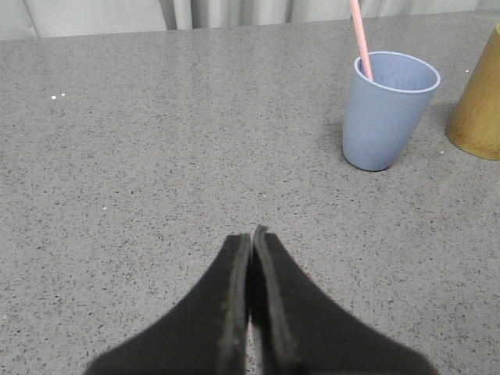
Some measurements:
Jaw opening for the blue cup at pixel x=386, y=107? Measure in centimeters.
6.9 cm

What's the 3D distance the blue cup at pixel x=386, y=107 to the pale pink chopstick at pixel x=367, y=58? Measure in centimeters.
5.9 cm

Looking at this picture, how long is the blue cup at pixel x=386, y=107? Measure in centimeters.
11.8 cm

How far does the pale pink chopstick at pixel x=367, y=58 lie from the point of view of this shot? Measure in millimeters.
372 mm

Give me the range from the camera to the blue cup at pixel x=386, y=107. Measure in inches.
13.5 in

